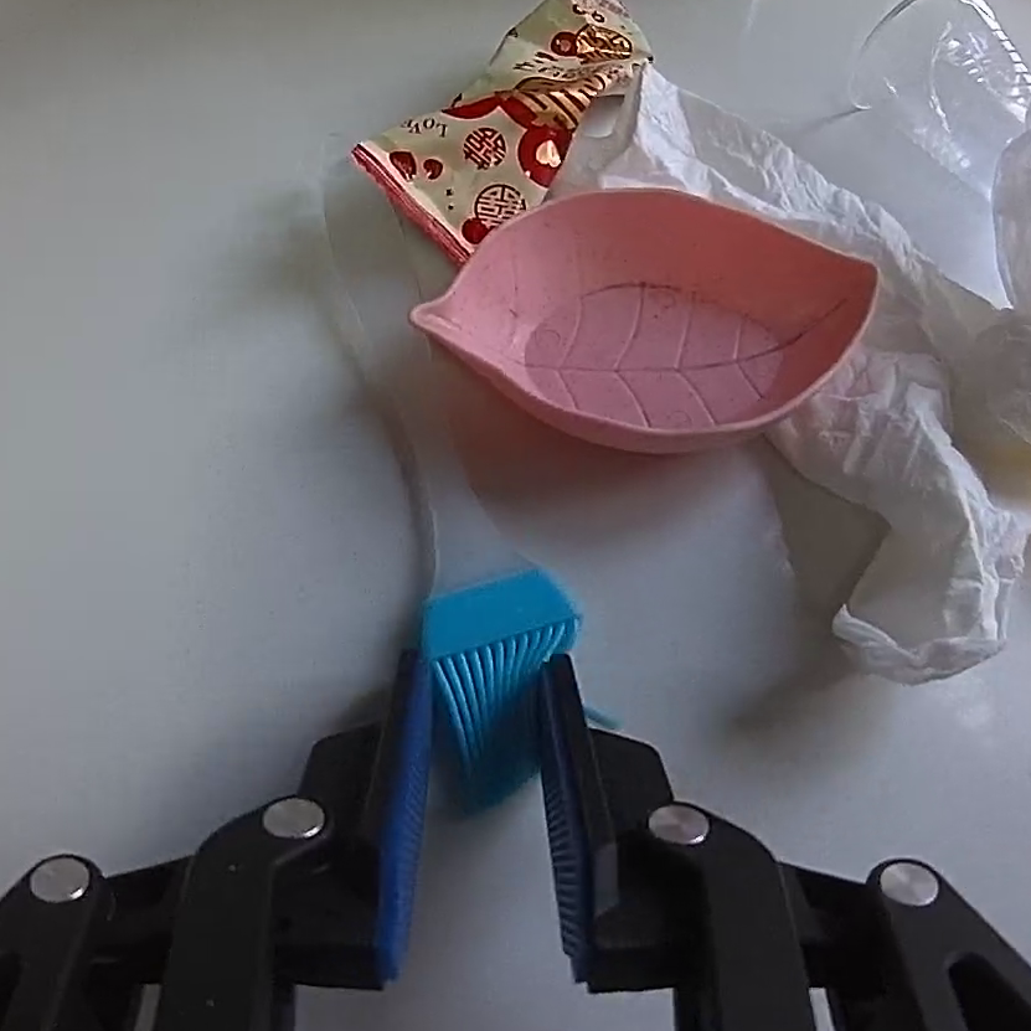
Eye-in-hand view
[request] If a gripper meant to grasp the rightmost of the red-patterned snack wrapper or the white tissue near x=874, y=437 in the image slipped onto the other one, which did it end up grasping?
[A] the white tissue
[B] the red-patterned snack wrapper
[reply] B
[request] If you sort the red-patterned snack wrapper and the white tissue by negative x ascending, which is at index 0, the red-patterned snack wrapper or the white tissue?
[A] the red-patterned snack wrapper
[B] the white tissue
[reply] B
